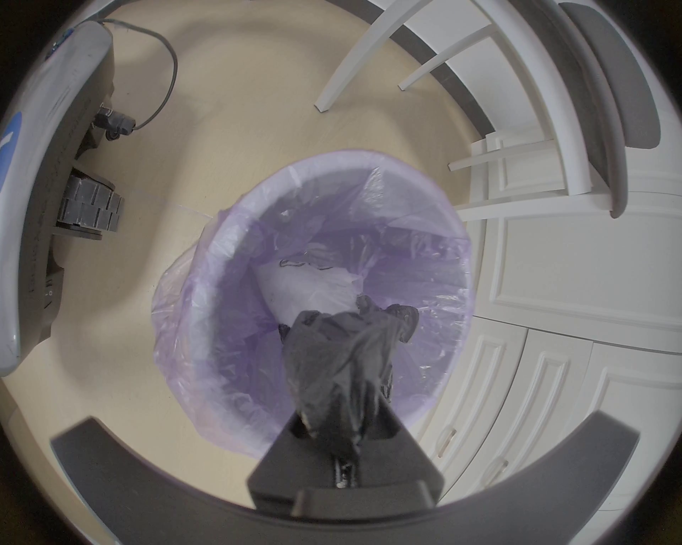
What's the camera depth reading for the point at 355,163?
1: 4.7 cm 2: 9.3 cm
2
camera to the point at 486,366 distance pls
1: 40.4 cm 2: 92.2 cm 3: 61.0 cm
1
Tell me the distance from the viewpoint to the point at 212,146.
1: 14.2 cm 2: 23.4 cm
2
At what distance from the camera does the point at 245,134 appear?
1: 48.7 cm 2: 13.6 cm 3: 25.8 cm
3
Tell me the distance from the camera to the point at 483,299.
1: 96.9 cm 2: 47.8 cm
2
Check whether the distance from the camera to the point at 238,210 exceeds 5 cm.
1: No 2: Yes
2
How far back from the lens is the point at 193,210?
1: 23.4 cm 2: 14.2 cm
1
